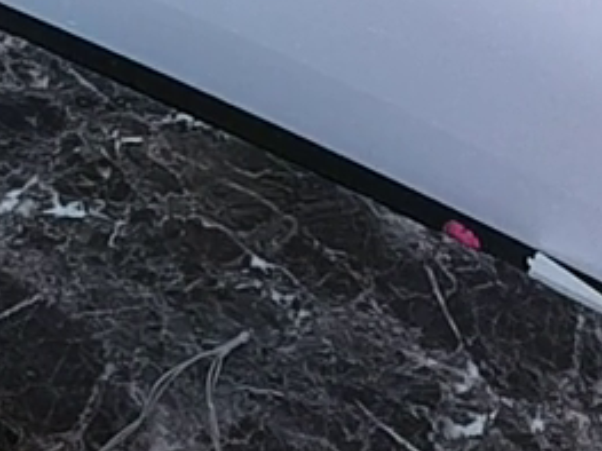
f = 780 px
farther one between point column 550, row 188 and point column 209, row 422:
Point column 550, row 188
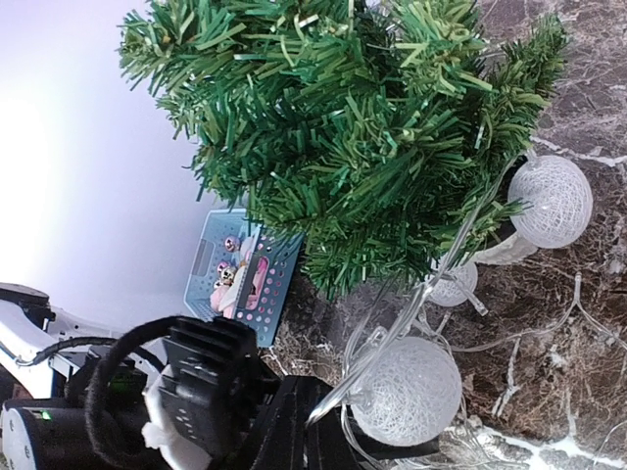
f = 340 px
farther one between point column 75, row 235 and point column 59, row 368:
Point column 75, row 235
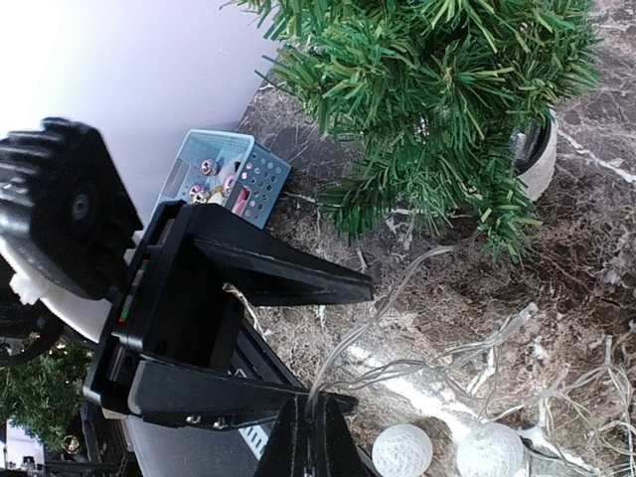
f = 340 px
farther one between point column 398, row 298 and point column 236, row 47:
Point column 236, row 47
